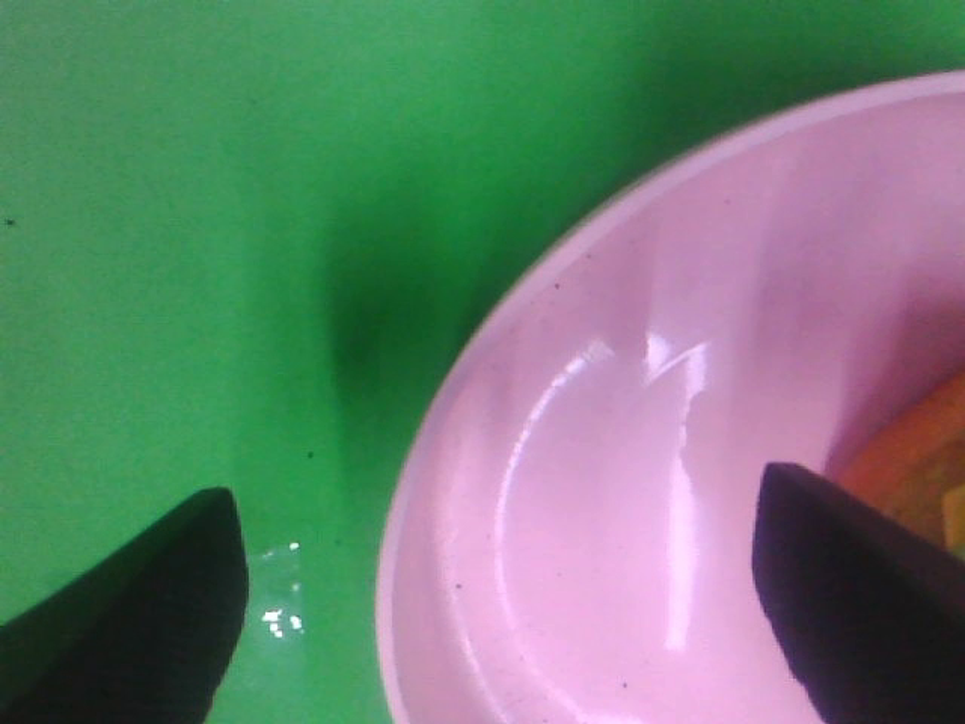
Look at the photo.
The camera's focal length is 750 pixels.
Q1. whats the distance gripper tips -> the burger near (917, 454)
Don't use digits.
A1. Nine centimetres

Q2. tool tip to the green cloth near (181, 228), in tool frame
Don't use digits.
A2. Left: five centimetres / up: four centimetres / forward: three centimetres

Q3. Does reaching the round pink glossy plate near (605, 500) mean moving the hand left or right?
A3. Right

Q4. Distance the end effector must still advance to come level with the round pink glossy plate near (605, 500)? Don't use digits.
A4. Three centimetres

